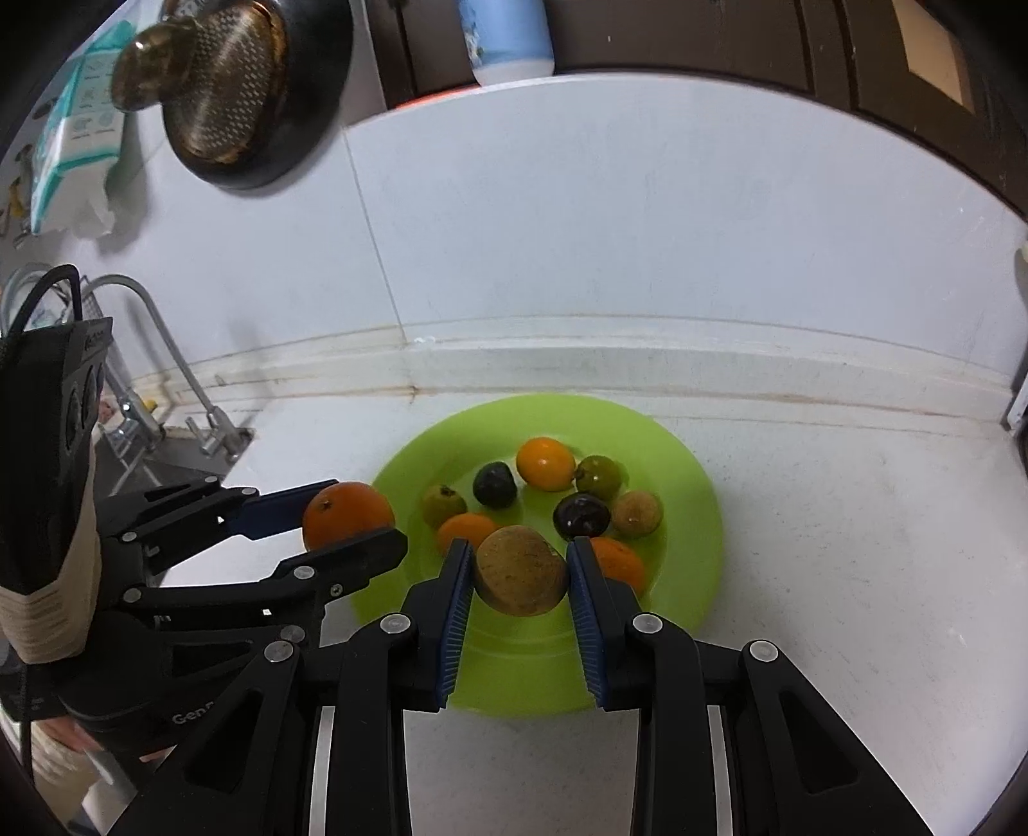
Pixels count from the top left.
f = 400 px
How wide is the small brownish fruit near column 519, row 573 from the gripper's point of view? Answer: 1 in
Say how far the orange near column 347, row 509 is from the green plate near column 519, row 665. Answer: 4 in
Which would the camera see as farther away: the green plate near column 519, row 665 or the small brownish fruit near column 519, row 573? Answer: the green plate
